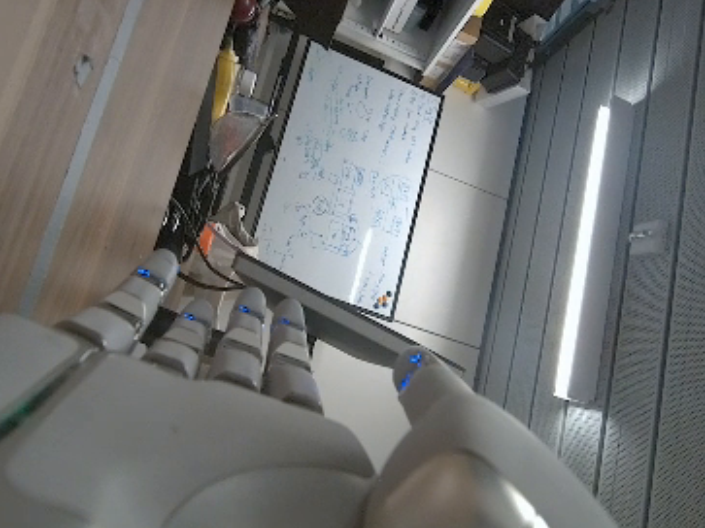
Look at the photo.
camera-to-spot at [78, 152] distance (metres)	0.24
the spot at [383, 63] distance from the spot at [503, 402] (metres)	1.78
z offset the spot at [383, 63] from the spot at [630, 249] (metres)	0.57
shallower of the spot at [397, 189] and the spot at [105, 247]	spot at [105, 247]
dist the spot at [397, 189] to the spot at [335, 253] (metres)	0.47
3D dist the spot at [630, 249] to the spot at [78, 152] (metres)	2.03
